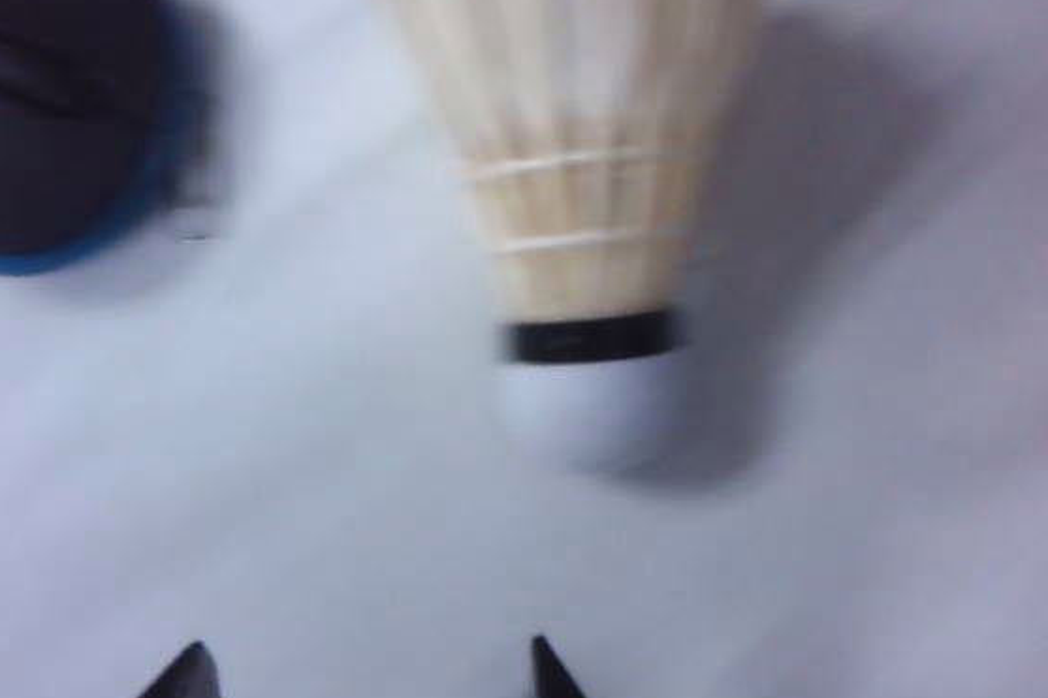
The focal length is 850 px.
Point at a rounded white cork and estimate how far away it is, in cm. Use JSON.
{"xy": [603, 414], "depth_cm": 12.2}
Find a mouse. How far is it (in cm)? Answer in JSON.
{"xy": [21, 66], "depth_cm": 13.0}
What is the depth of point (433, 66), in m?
0.121
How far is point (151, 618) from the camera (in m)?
0.141
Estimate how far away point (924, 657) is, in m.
0.137
